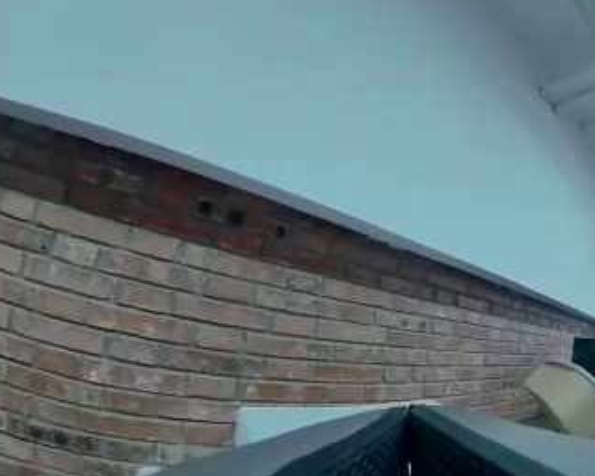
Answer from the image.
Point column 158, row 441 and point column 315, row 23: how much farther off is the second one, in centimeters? 18.3
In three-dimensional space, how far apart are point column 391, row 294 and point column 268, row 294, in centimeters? 39.6
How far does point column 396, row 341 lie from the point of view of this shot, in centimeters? 84.0
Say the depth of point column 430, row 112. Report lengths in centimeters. 88.2
